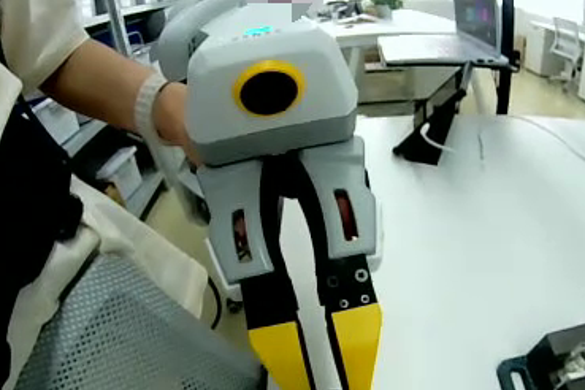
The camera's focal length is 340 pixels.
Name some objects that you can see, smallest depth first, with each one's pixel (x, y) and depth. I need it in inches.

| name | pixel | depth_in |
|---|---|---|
| white storage bin | [61, 122] | 42.2 |
| white storage bin | [121, 170] | 65.5 |
| white office chair | [568, 45] | 107.4 |

